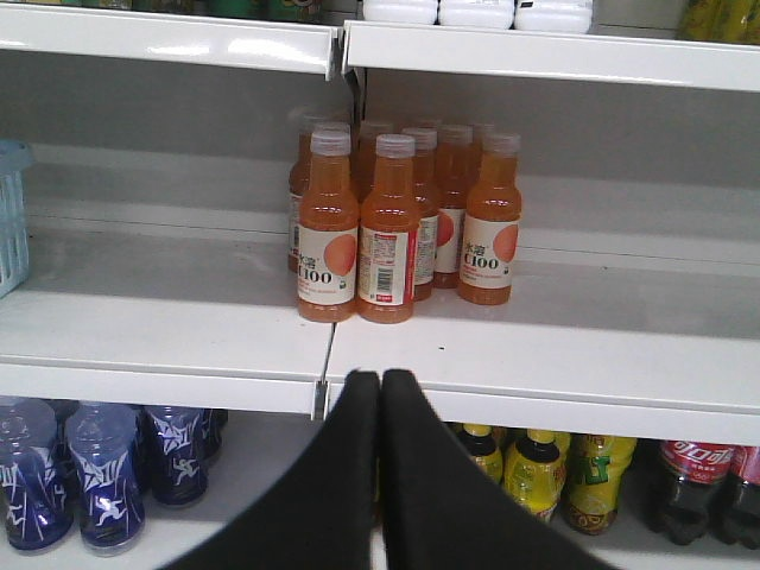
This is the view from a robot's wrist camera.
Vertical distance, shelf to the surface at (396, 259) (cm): 7.6
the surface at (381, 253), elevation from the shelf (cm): 8.1
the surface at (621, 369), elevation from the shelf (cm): 0.0
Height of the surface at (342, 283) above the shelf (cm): 4.5
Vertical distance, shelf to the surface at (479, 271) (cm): 4.1
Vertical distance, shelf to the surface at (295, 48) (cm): 27.9
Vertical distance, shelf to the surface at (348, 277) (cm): 5.0
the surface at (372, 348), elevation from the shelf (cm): 0.0
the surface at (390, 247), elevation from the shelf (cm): 8.9
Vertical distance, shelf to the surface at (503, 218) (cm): 10.7
